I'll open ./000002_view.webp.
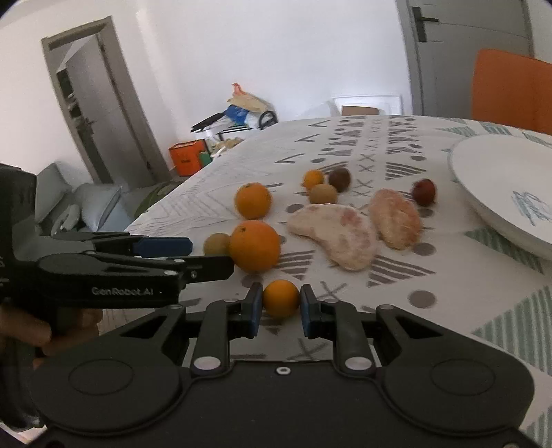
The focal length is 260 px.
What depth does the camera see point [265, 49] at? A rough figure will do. 1531 millimetres
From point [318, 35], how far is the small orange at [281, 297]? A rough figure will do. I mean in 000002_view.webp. 1777 millimetres
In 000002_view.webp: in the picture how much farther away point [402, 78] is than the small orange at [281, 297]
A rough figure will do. 1154 millimetres
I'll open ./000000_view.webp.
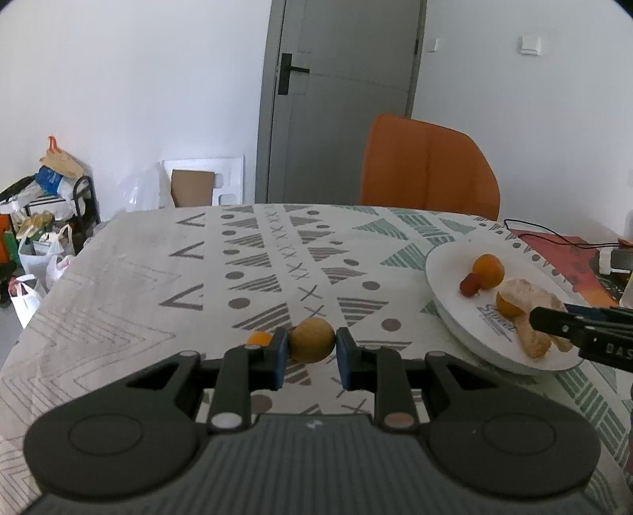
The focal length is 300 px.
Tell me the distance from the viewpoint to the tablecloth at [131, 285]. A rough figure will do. 253 millimetres
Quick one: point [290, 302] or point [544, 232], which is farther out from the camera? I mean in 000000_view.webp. point [544, 232]
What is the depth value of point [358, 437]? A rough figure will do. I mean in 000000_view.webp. 54 millimetres
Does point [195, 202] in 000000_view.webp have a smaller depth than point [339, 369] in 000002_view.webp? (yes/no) no
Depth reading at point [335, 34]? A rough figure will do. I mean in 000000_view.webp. 1228 millimetres
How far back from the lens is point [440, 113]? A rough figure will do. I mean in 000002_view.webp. 1278 millimetres
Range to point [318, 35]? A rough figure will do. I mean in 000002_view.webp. 1325 millimetres
